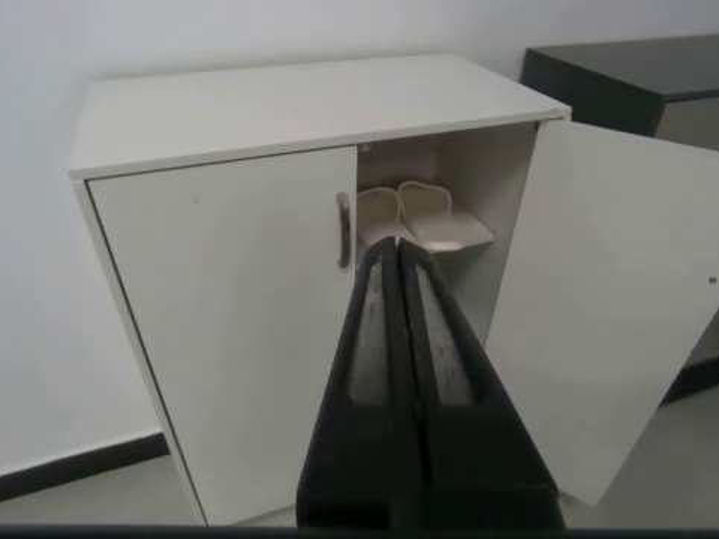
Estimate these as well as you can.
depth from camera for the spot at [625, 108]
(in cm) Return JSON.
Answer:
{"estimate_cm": 57.7}
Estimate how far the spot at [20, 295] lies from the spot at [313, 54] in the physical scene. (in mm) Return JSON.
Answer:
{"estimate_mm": 492}
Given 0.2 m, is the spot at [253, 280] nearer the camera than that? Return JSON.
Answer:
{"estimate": false}
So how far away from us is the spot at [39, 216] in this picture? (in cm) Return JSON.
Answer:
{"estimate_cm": 59.8}
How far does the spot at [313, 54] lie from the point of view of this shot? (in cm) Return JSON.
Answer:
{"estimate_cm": 60.6}
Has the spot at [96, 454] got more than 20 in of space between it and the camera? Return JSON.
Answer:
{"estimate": true}
